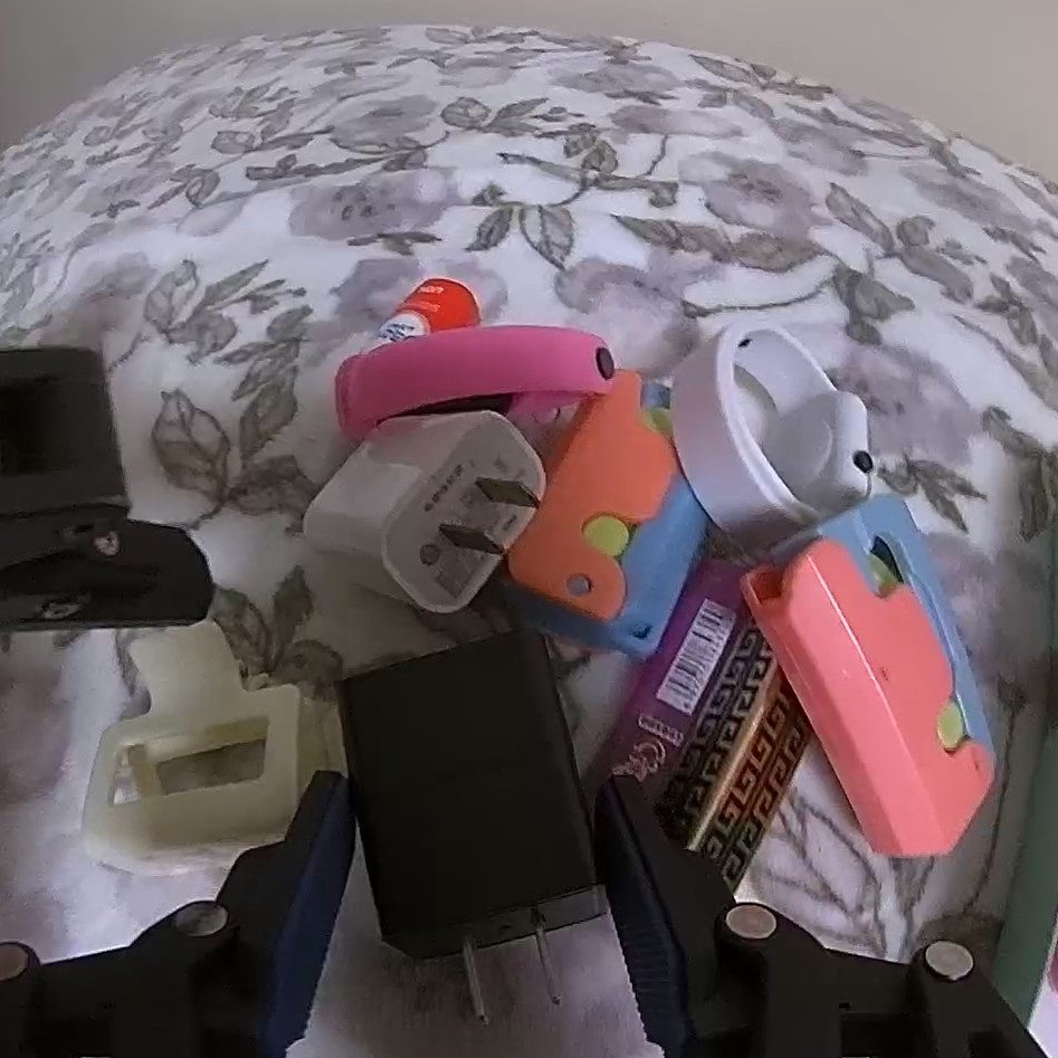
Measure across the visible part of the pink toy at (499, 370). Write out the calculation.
True size: about 6.7 cm
Edge pixels: (335, 395), (609, 354)
Size in pixels = sqrt((609 - 335)^2 + (395 - 354)^2) = 277 px
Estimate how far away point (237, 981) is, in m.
0.068
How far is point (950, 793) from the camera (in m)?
0.108
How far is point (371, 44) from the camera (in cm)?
39.5
